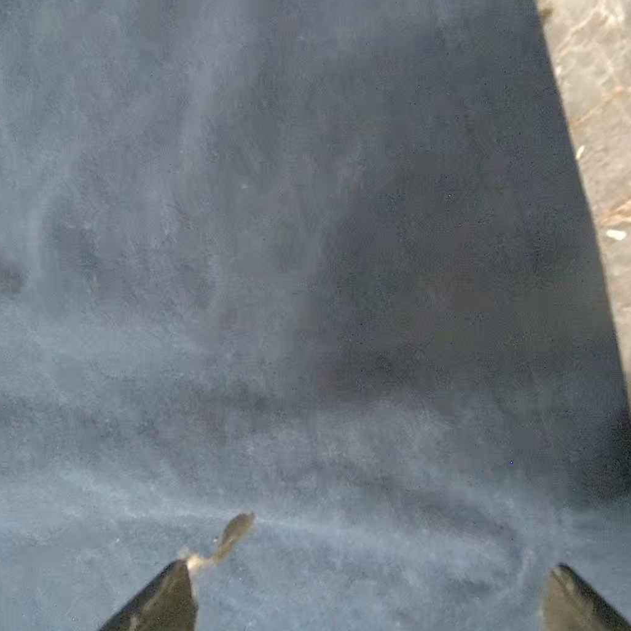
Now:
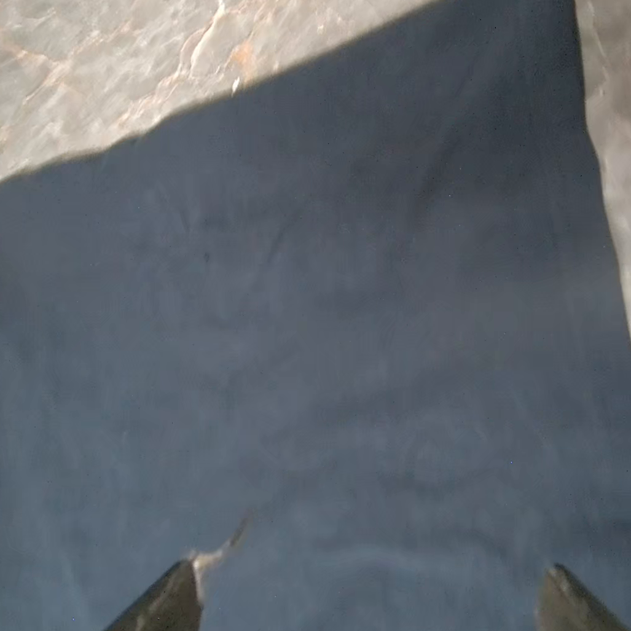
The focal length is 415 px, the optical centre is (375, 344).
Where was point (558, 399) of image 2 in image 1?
[513, 202]
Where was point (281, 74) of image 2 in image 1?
out of view
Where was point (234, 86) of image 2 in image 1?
out of view
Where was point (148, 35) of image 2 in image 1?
out of view
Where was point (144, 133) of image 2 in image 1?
out of view
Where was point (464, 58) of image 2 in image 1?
out of view
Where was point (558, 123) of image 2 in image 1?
out of view
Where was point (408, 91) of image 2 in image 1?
out of view
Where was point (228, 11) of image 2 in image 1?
out of view
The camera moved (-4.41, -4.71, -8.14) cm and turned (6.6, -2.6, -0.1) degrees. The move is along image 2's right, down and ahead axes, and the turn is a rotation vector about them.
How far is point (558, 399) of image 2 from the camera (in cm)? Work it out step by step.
In image 1: (513, 202)
Lens distortion: small, but non-square pixels can throw off triangulation
Depth ~ 19.5 cm
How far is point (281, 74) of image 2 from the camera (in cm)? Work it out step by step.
In image 1: out of view, so can't triangulate
Depth ~ 22.3 cm
